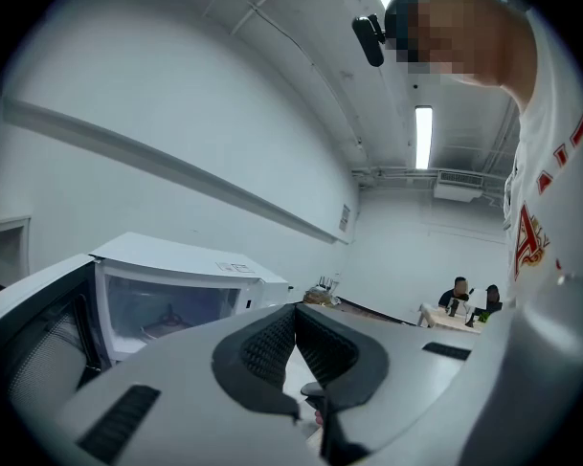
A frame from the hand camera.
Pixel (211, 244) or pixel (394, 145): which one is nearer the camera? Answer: Pixel (211, 244)
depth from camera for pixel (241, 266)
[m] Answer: 0.40 m
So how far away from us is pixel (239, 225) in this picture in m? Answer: 1.50 m
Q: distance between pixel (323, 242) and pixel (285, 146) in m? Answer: 1.84 m
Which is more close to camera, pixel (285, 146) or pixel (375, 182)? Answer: Pixel (285, 146)
